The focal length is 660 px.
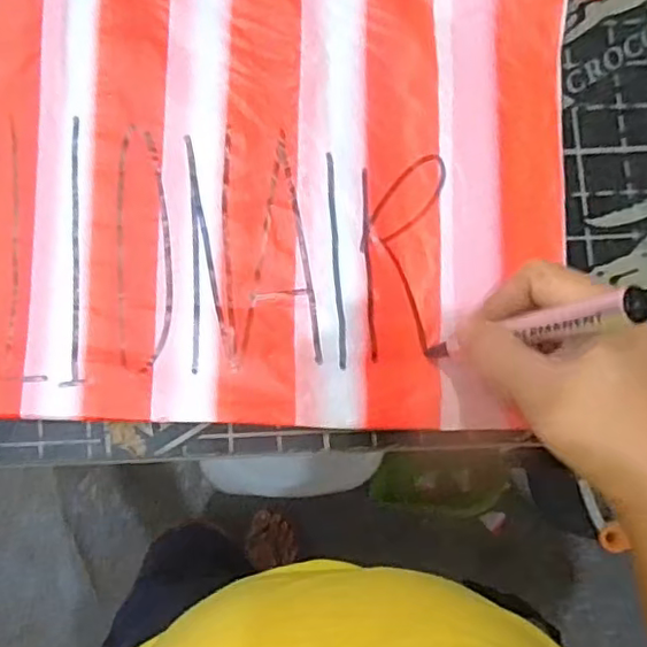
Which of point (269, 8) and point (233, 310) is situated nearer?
point (233, 310)

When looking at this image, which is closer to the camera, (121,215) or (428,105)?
(121,215)

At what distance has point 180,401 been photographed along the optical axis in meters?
0.36

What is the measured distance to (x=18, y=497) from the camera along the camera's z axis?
1.16 m

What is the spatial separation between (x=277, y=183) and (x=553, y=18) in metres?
0.19

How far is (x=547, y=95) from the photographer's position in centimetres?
44.9

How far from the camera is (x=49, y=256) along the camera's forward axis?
373 millimetres

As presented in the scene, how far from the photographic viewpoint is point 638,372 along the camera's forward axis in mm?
314

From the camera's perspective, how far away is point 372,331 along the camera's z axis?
15.55 inches

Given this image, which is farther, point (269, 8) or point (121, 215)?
point (269, 8)

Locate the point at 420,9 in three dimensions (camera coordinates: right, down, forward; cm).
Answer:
(5.2, -18.7, 44.6)

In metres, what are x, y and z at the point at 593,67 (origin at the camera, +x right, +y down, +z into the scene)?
(0.158, -0.152, 0.466)

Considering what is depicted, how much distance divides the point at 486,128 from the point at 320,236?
122 mm

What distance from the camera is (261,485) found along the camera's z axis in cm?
89.8

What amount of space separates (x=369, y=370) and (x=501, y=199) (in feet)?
0.43

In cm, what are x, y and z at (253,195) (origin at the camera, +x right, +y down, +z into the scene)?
(-4.4, -7.3, 39.9)

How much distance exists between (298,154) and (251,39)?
0.08m

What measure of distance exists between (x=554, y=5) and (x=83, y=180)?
29.9 centimetres

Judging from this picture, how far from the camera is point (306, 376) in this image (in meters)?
0.38

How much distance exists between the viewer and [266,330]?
0.38 meters

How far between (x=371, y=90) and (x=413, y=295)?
12.9cm
